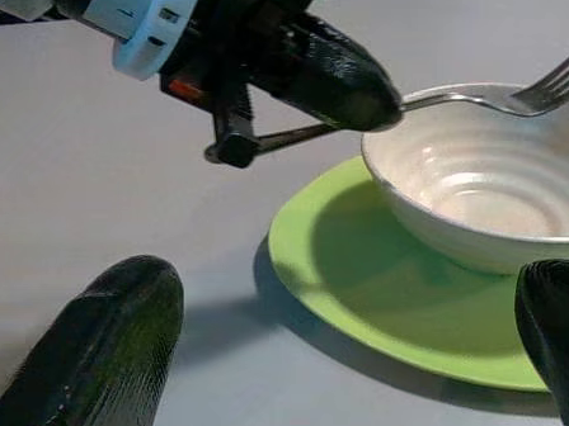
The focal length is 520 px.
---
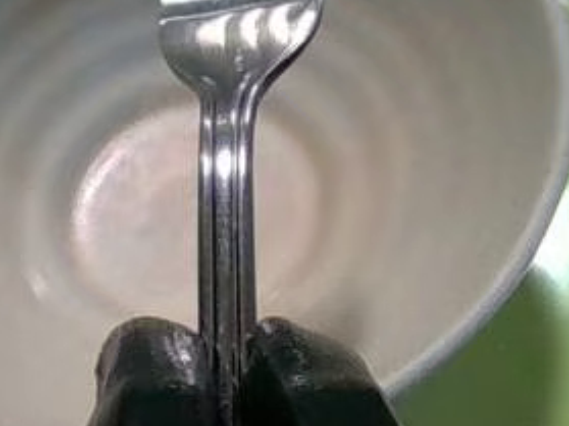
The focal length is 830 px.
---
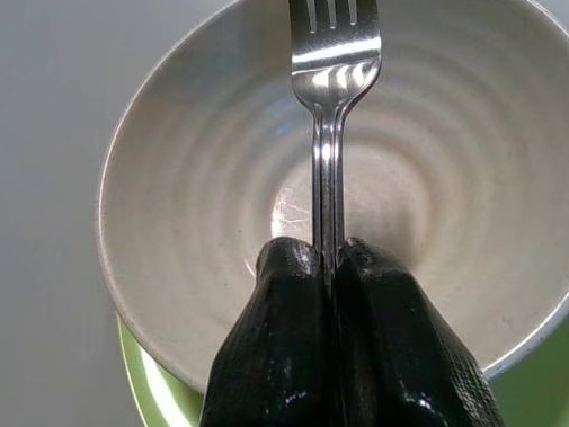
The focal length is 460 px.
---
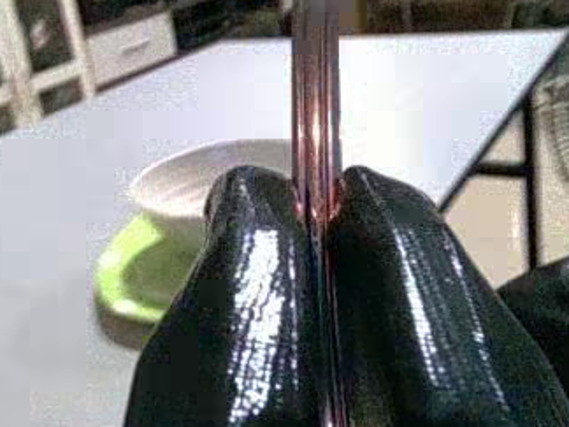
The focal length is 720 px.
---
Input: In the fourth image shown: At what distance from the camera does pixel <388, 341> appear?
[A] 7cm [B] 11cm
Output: [A]
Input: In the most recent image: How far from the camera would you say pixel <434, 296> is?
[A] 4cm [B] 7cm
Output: [B]
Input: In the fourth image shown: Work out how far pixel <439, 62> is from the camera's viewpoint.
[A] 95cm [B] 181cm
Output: [A]
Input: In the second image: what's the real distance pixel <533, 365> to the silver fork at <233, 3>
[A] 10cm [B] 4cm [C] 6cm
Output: [A]
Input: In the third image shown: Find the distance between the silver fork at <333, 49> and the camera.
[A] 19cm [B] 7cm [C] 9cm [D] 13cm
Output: [D]
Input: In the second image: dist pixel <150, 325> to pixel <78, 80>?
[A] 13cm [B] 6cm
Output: [A]
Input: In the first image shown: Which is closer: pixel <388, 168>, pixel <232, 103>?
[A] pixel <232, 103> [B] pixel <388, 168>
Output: [A]
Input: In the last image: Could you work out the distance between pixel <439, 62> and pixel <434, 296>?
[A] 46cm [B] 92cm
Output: [B]
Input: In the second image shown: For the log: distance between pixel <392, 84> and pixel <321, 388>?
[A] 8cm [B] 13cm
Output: [B]
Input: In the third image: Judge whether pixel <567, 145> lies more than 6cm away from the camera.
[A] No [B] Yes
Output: [B]
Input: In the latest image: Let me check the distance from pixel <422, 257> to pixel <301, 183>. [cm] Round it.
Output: 3cm.
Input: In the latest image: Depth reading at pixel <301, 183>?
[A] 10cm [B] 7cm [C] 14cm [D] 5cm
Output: [A]
